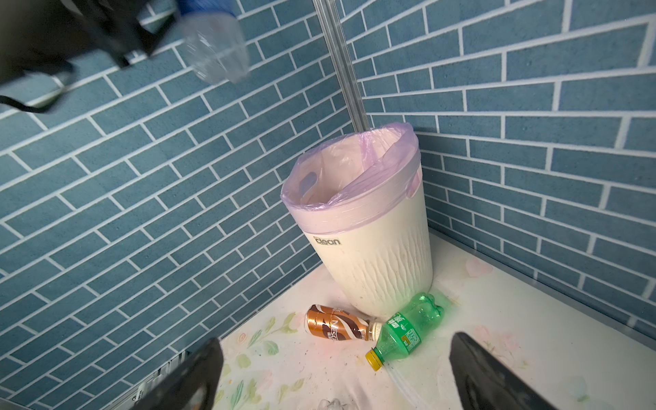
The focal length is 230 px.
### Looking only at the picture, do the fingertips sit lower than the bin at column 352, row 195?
Yes.

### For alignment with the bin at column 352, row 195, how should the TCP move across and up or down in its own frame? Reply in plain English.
Move 0.030 m right and 0.037 m down.

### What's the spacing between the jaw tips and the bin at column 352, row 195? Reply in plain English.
0.245 m, roughly.

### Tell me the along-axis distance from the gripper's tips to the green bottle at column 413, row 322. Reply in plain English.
0.225 m.

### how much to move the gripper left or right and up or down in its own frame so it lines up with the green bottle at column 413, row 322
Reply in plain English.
Shift 0.145 m right and 0.258 m down.

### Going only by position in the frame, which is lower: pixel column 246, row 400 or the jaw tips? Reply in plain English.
Pixel column 246, row 400 is lower in the frame.

